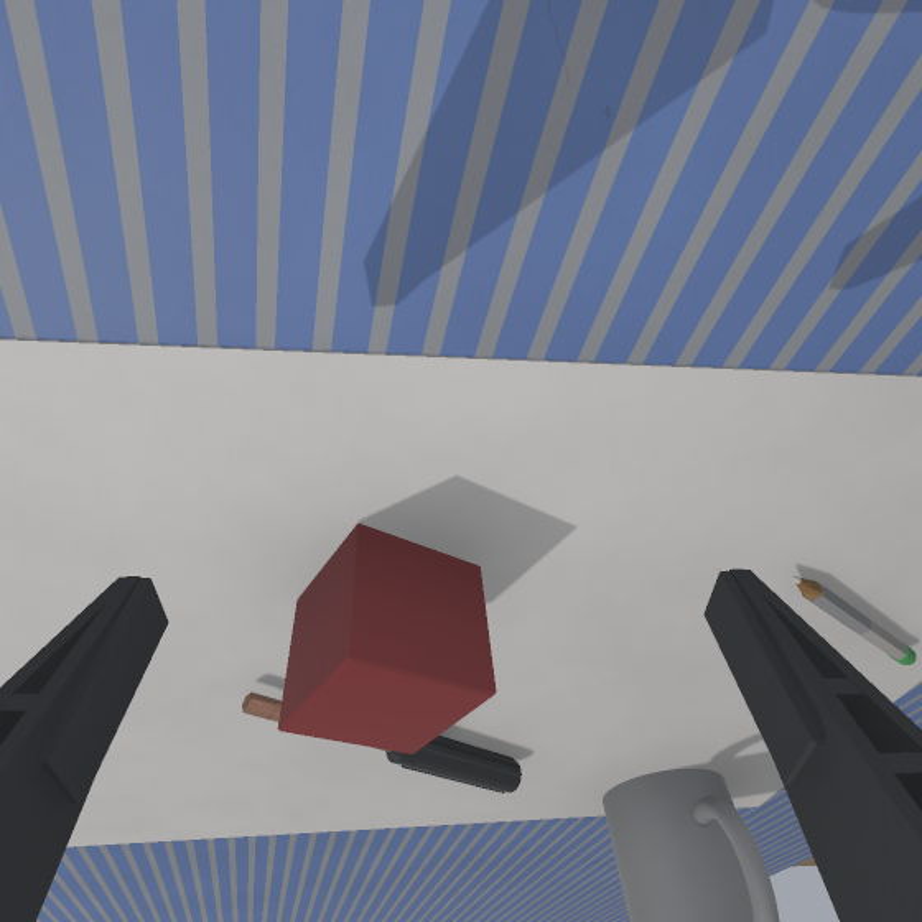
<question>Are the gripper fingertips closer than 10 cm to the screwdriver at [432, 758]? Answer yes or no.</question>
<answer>no</answer>
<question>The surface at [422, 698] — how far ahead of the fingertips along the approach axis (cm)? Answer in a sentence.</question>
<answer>Along the gripper's pointing direction, the surface at [422, 698] lies ahead of the fingertips by 2.4 cm.</answer>
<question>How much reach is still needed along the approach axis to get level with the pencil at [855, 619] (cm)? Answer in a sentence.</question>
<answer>The fingertips would draw even with the pencil at [855, 619] after a forward move of 7.1 cm.</answer>
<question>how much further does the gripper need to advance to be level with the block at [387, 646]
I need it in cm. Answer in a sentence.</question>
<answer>Projected onto the approach axis, the distance from the fingertips to the block at [387, 646] comes to 2.8 cm.</answer>
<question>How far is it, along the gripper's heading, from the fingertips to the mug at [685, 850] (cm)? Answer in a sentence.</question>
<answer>The approach depth from the fingertips to the mug at [685, 850] is about 6.2 cm.</answer>
